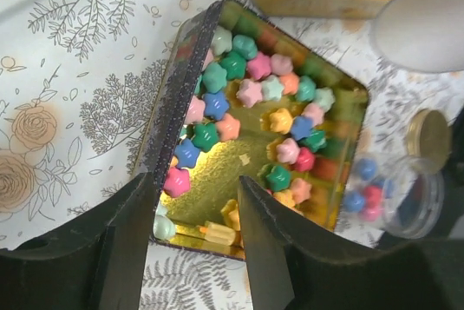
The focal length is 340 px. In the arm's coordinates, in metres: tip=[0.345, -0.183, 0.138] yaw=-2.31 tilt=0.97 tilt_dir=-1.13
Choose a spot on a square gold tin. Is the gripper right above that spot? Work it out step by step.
Square gold tin: pixel (231, 160)
Spot straight below the gripper: (120, 164)
Gap right in the picture ≈ 0.096 m
Gap up in the picture ≈ 0.001 m
Picture right, in the arm's axes = (cos(yaw), sin(yaw)) = (cos(-2.31), sin(-2.31)) = (-0.674, -0.739)
Picture up, in the arm's axes = (-sin(yaw), cos(yaw)) = (0.739, -0.674)
Move = gap right × picture right + gap up × picture up = 0.096 × (-0.674, -0.739) + 0.001 × (0.739, -0.674) = (-0.064, -0.072) m
New position = tip + move = (0.345, -0.183) + (-0.064, -0.072) = (0.281, -0.255) m
Distance to move = √((-0.064)² + (-0.072)²) = 0.096 m
Lined up (within 0.02 m)? 0.096 ≥ 0.02, so no
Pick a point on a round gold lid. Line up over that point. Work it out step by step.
Round gold lid: pixel (428, 134)
Spot straight below the gripper: (120, 164)
Gap right in the picture ≈ 0.391 m
Gap up in the picture ≈ 0.026 m
Picture right, in the arm's axes = (cos(yaw), sin(yaw)) = (cos(-2.31), sin(-2.31)) = (-0.674, -0.739)
Picture up, in the arm's axes = (-sin(yaw), cos(yaw)) = (0.739, -0.674)
Move = gap right × picture right + gap up × picture up = 0.391 × (-0.674, -0.739) + 0.026 × (0.739, -0.674) = (-0.244, -0.306) m
New position = tip + move = (0.345, -0.183) + (-0.244, -0.306) = (0.101, -0.489) m
Distance to move = √((-0.244)² + (-0.306)²) = 0.391 m
Lined up before moving (within 0.02 m)? 0.391 ≥ 0.02, so no
